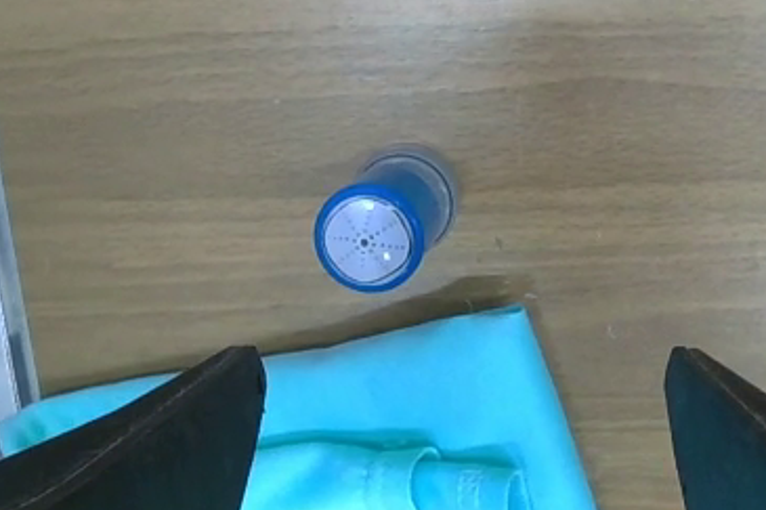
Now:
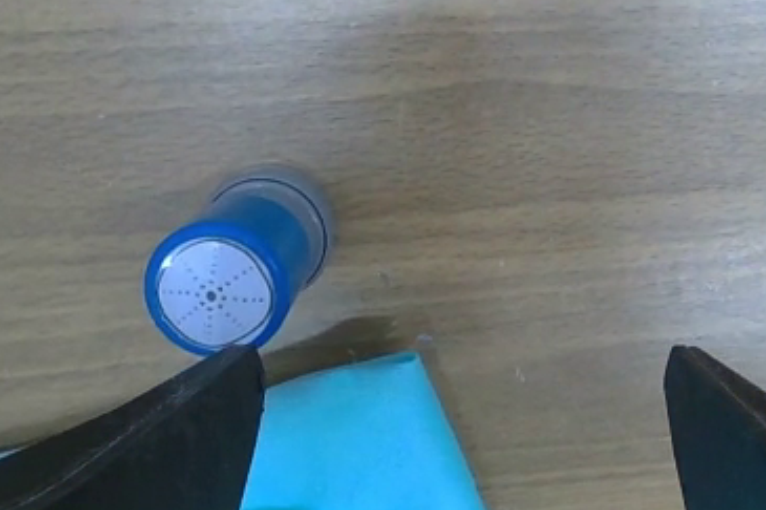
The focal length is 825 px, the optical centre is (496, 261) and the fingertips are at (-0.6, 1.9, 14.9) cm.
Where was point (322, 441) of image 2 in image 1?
[441, 376]
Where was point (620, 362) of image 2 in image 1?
[700, 326]
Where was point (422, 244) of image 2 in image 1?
[532, 215]
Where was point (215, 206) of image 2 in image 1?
[366, 174]
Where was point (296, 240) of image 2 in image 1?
[430, 204]
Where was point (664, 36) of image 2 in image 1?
[749, 41]
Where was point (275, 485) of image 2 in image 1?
[401, 410]
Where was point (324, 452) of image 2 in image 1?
[442, 385]
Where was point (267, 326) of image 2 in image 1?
[406, 268]
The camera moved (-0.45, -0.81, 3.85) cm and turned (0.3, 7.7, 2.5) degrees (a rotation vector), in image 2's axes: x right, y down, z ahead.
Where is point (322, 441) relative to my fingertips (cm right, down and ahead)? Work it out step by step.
Same point in image 1: (441, 376)
Lens distortion: small
Corrected for the turn = (441, 376) rotated by (-0.3, -7.7, -2.5) degrees = (333, 387)
Disparity in y = 387 − 441 = -54 px
Pixels from centre = 387 − 261 = 126 px
Depth = (focal length × move down − pixels from centre × move ahead) / disparity = (825 × (-0.81) − 126 × 3.85) / (-54) = (-668.25 − 485.1) / (-54) = -1153.35 / (-54) = 21.4 cm
Right of the camera = (x − centre x) × depth / focal length = (322 − 496) × 21.4 / 825 = -4.5 cm
Down from the camera = (y − centre y) × depth / focal length = (441 − 261) × 21.4 / 825 = 4.7 cm
From the fingertips = (right, down, depth) − fingertips = (-4.5, 4.7, 21.4) − (-0.6, 1.9, 14.9) = (-3.9, 2.8, 6.5) cm
Between the fingers? no
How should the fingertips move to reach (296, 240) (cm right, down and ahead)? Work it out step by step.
Same point in image 1: (430, 204)
Lens distortion: small
Corrected for the turn = (430, 204) rotated by (-0.3, -7.7, -2.5) degrees = (314, 213)
Disparity in y = 213 − 240 = -27 px
Pixels from centre = 213 − 261 = -48 px
Depth = (focal length × move down − pixels from centre × move ahead) / disparity = (825 × (-0.81) − (-48) × 3.85) / (-27) = (-668.25 − (-184.8)) / (-27) = -483.45 / (-27) = 17.9 cm
Right of the camera = (x − centre x) × depth / focal length = (296 − 496) × 17.9 / 825 = -4.3 cm
Down from the camera = (y − centre y) × depth / focal length = (240 − 261) × 17.9 / 825 = -0.5 cm
From the fingertips = (right, down, depth) − fingertips = (-4.3, -0.5, 17.9) − (-0.6, 1.9, 14.9) = (-3.7, -2.4, 3.0) cm
Between the fingers? no
